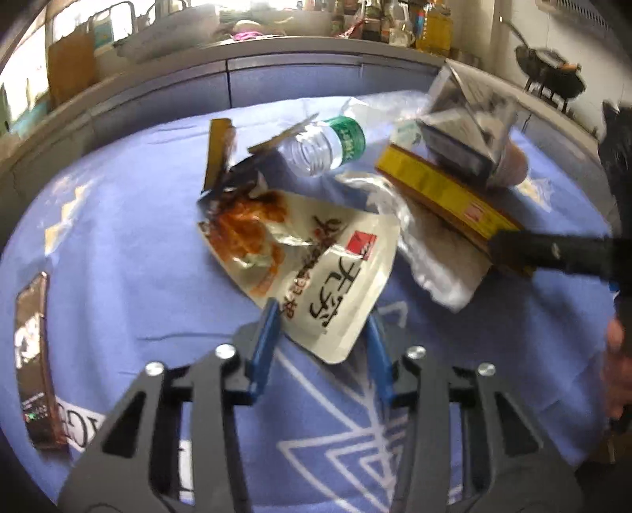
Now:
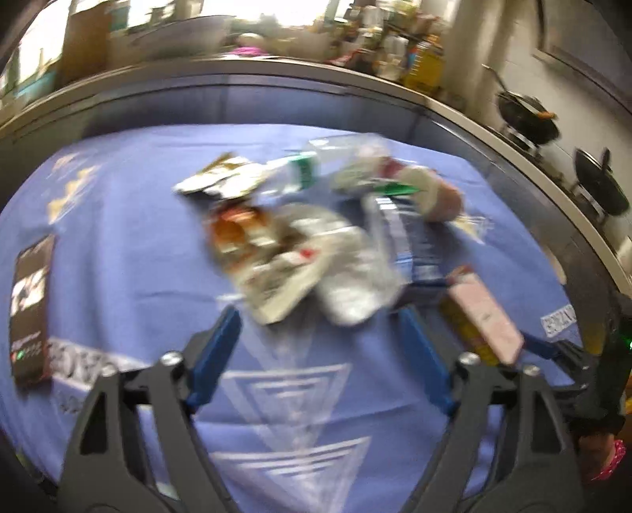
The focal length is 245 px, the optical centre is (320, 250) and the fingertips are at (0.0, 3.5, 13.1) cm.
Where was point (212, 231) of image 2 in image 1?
[220, 240]
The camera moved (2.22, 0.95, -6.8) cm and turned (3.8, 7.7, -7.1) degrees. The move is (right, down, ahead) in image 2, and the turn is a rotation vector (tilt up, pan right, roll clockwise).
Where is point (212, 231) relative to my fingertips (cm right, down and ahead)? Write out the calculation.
Match in image 1: (220, 240)
Lens distortion: too large to triangulate
Depth ≈ 20.8 cm
Right of the camera ≈ -9.8 cm
Down from the camera ≈ -1.8 cm
Offset = (right, down, depth) - fingertips = (-9.8, -1.8, 20.8) - (0.0, 3.5, 13.1) = (-9.8, -5.3, 7.7) cm
Is that point where the fingertips would close? no
